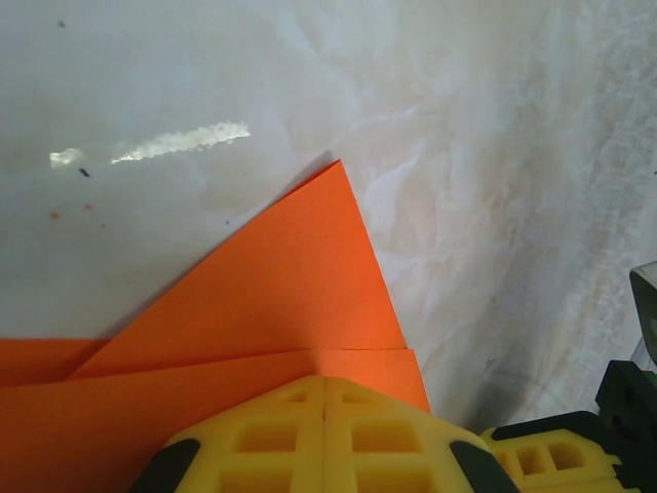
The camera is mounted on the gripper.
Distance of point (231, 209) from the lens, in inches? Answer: ~2.8 inches
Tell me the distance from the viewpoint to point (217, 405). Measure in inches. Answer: ~3.0 inches
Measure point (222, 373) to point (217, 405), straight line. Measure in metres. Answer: ~0.006 metres
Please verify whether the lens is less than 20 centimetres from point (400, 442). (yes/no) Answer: yes
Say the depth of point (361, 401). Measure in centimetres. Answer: ~7.8 centimetres
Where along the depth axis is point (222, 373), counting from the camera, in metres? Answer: ~0.075 metres
